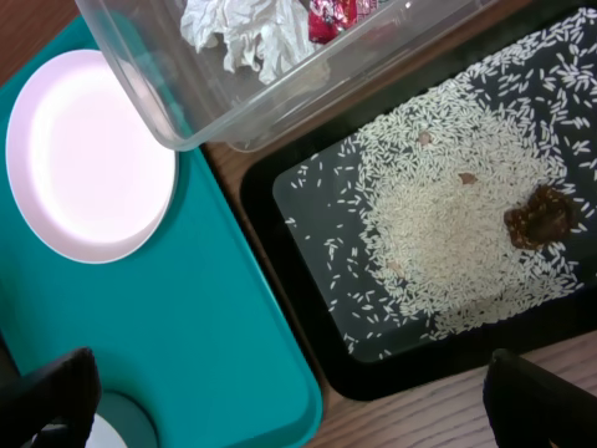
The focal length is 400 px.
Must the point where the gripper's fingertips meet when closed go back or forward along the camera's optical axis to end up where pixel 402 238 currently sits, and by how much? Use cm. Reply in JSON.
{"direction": "forward", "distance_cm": 20.4}

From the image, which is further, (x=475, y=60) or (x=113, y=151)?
(x=113, y=151)

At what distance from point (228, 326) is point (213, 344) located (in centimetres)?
2.4

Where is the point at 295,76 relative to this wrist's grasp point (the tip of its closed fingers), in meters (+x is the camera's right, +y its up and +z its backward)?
(0.001, 0.110, -0.110)

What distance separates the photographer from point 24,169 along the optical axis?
37.8 cm

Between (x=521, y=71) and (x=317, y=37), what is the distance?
0.135 metres

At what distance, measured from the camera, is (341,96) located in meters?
0.299

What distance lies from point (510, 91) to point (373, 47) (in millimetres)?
95

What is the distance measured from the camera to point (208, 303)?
35.3 cm

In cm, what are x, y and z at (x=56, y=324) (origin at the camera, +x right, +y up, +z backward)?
(-25.0, -10.3, -40.9)

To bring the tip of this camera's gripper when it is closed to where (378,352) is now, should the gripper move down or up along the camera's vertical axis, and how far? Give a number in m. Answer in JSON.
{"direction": "down", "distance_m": 0.066}

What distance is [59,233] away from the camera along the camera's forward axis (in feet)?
1.238

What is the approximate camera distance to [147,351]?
1.244 ft

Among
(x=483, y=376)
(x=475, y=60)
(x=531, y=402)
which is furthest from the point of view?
(x=483, y=376)

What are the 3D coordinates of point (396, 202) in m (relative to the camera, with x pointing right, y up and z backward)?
(0.071, 0.016, -0.297)

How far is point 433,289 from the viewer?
296 mm

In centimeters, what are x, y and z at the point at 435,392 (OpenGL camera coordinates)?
(10.4, -12.8, -30.7)

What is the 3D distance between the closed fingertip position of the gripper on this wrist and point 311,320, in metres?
0.235

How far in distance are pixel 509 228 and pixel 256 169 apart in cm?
19.0

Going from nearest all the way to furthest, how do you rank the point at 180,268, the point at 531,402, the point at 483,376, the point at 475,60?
1. the point at 531,402
2. the point at 475,60
3. the point at 483,376
4. the point at 180,268

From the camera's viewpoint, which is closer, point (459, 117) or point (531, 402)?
point (531, 402)

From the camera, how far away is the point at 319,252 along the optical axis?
0.319 metres

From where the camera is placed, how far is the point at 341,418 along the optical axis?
1.088ft

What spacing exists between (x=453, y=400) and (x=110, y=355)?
12.42 inches

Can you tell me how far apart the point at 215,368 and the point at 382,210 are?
8.00 inches

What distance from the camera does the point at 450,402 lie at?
11.97 inches
